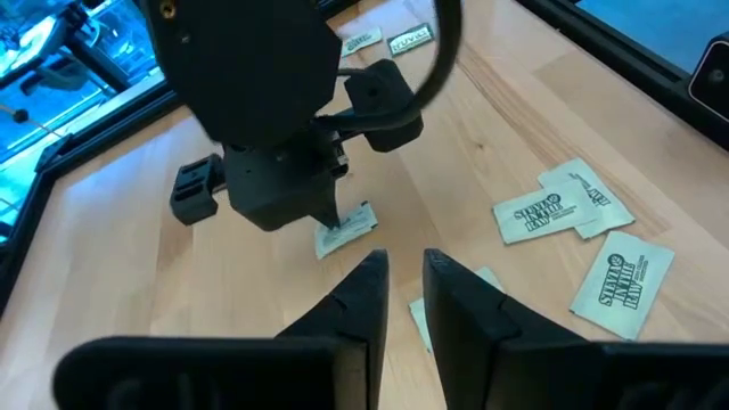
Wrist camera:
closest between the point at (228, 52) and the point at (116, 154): the point at (228, 52)
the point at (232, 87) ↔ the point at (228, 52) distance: 1.2 centimeters
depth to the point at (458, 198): 29.4 centimeters
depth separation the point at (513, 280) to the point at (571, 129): 4.6 centimeters
